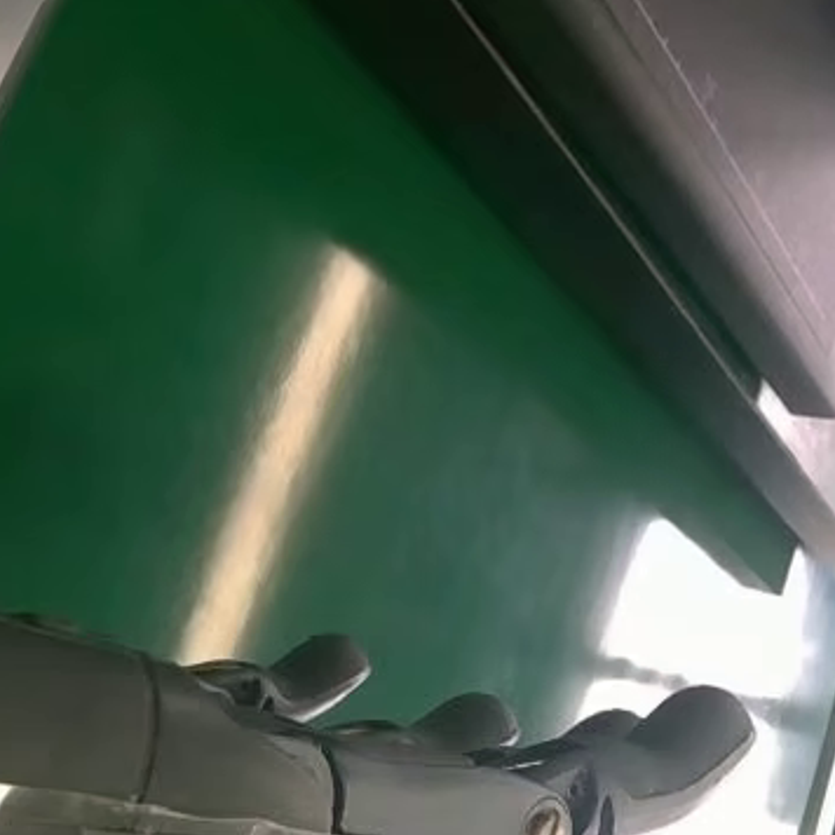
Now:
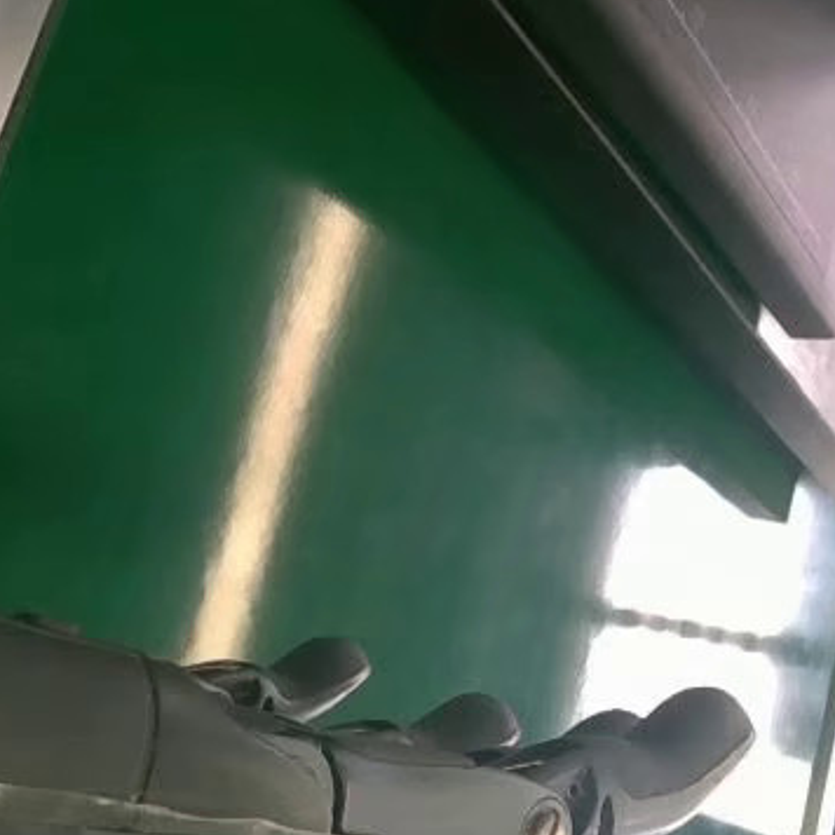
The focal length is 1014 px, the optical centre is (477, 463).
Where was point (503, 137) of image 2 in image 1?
[502, 193]
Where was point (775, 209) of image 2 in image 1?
[779, 285]
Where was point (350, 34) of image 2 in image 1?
[347, 79]
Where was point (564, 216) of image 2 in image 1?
[562, 277]
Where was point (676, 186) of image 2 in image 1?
[678, 255]
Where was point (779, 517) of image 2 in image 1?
[775, 589]
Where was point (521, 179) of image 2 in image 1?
[520, 236]
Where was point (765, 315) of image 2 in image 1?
[766, 390]
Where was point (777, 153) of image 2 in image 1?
[785, 228]
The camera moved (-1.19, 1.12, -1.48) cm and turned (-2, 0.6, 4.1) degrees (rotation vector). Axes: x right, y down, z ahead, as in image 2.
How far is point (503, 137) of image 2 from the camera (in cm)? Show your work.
In image 1: (502, 193)
Lens distortion: small
With the camera's turn undone = (502, 193) rotated by (2, -0.6, -4.1) degrees = (471, 154)
Disparity in x = 471 − 503 = -32 px
Pixels from centre = 471 − 477 = -6 px
Depth = (focal length × move right − pixels from centre × move ahead) ÷ disparity = (1014 × (-1.19) − (-6) × (-1.48)) ÷ (-32) = (-1206.66 − 8.88) ÷ (-32) = -1215.54 ÷ (-32) = 38.0 cm
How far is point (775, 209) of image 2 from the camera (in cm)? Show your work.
In image 1: (779, 285)
Lens distortion: small
With the camera's turn undone = (779, 285) rotated by (2, -0.6, -4.1) degrees = (755, 228)
Disparity in x = 755 − 775 = -20 px
Pixels from centre = 755 − 477 = 278 px
Depth = (focal length × move right − pixels from centre × move ahead) ÷ disparity = (1014 × (-1.19) − 278 × (-1.48)) ÷ (-20) = (-1206.66 − (-411.44)) ÷ (-20) = -795.22 ÷ (-20) = 39.8 cm
